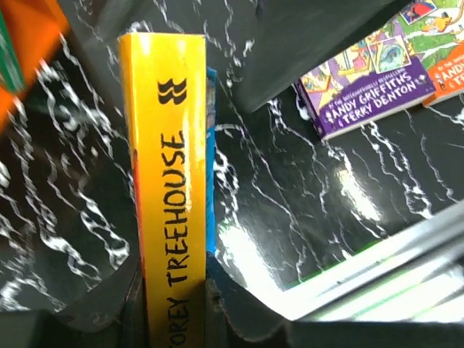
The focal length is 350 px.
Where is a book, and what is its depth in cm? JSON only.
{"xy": [377, 77], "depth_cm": 39.8}
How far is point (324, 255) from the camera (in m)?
0.402
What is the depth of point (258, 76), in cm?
15.9
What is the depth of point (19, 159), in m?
0.436
